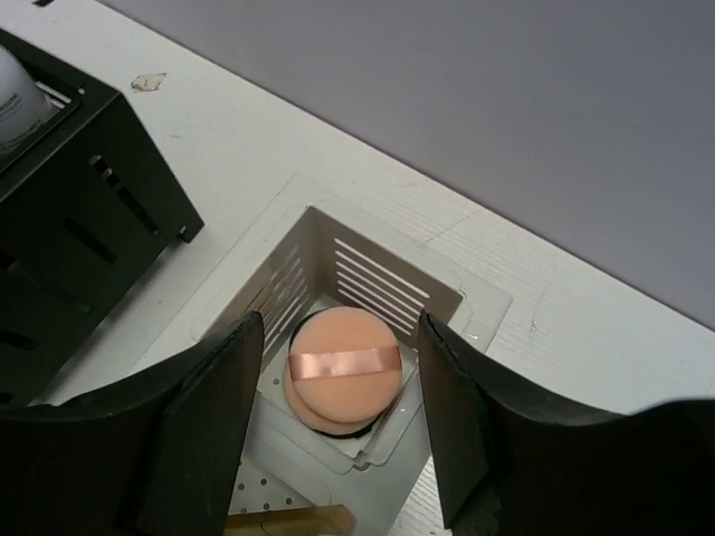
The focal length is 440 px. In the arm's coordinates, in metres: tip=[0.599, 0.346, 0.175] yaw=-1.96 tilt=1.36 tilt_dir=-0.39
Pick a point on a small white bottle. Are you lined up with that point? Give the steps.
Small white bottle: at (26, 106)
Where the gripper would land if lowered vertically: (342, 371)
Error right in the image ≈ -0.155 m
Error up in the image ≈ 0.114 m
Image right, in the arm's axes = (cos(yaw), sin(yaw)) = (cos(-1.96), sin(-1.96)) = (-0.379, -0.925)
Image up, in the arm's axes = (-sin(yaw), cos(yaw)) = (0.925, -0.379)
Move = error right × image right + error up × image up = -0.155 × (-0.379, -0.925) + 0.114 × (0.925, -0.379) = (0.164, 0.100) m
Target = tip + move = (0.599, 0.346) + (0.164, 0.100) = (0.763, 0.446) m
Distance to move = √(0.164² + 0.100²) = 0.192 m
Lined up (within 0.02 m)? 0.192 ≥ 0.02, so no
